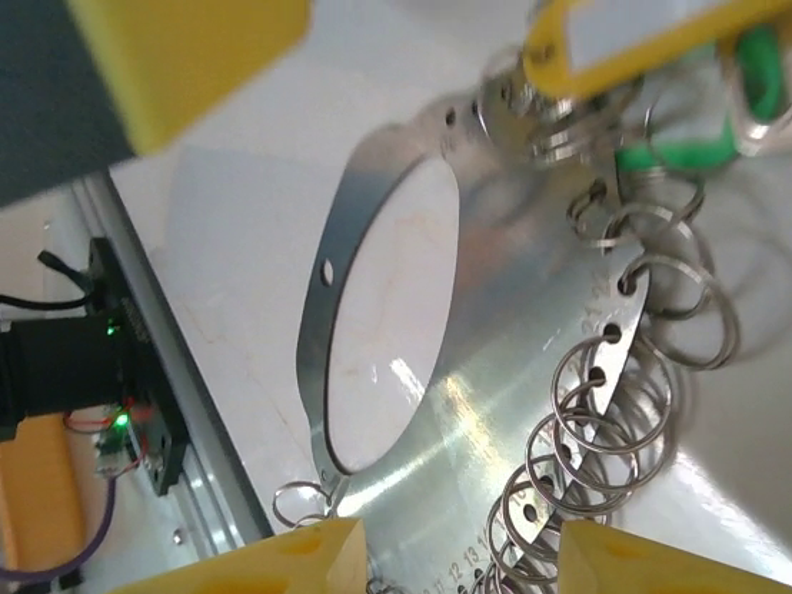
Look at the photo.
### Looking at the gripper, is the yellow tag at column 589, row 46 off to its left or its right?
Confirmed: right.

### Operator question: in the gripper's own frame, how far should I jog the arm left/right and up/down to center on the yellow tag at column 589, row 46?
Shift 0.020 metres to the right and 0.075 metres up.

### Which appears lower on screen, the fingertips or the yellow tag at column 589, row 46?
The fingertips are lower in the image.

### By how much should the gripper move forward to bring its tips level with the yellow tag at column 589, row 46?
About 0.032 metres along the axis.

